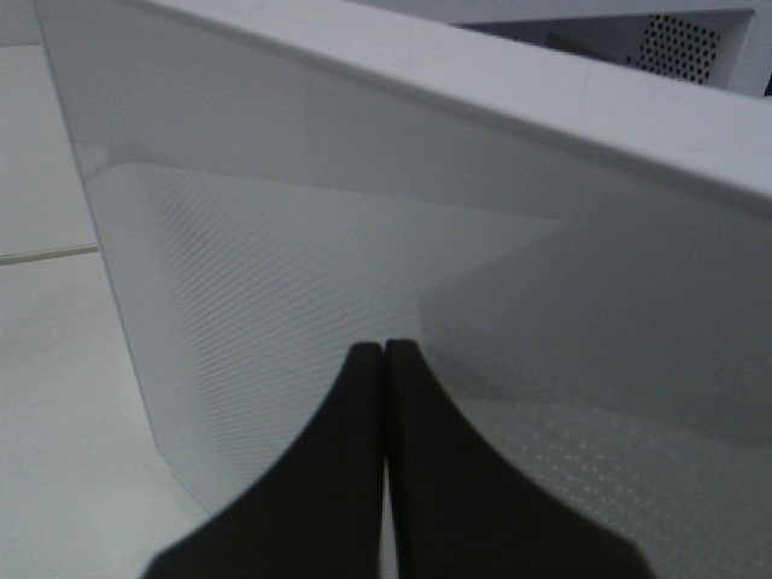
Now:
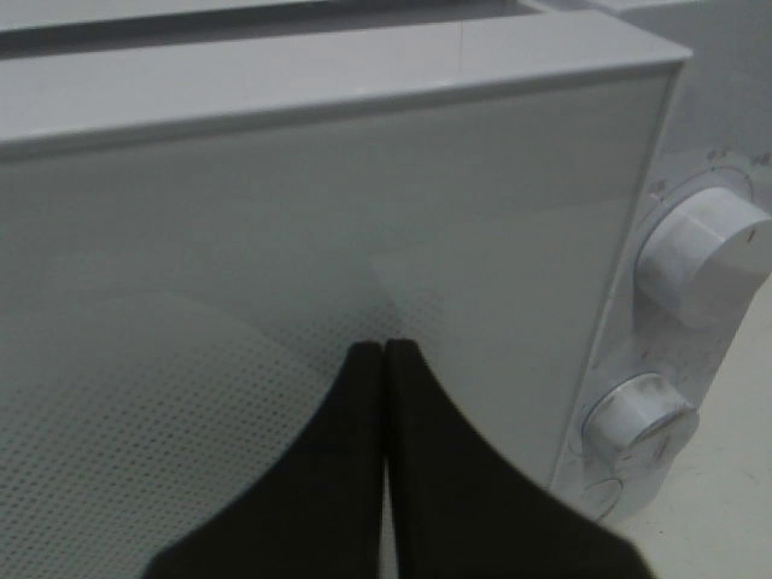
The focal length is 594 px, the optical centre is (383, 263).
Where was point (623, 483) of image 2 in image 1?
out of view
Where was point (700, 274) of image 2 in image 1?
out of view
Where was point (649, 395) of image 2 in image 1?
out of view
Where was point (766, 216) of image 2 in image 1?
out of view
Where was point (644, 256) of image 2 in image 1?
out of view
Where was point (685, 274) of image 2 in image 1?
out of view
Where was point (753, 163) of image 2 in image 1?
out of view
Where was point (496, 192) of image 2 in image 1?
out of view
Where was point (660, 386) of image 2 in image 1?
out of view
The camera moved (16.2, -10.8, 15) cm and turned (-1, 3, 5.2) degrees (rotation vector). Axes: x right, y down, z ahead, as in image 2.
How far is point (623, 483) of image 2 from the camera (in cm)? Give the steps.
Match in image 1: out of view, so can't triangulate
Depth: about 27.3 cm
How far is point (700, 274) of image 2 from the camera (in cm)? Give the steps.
Match in image 1: out of view, so can't triangulate
Depth: about 18.0 cm
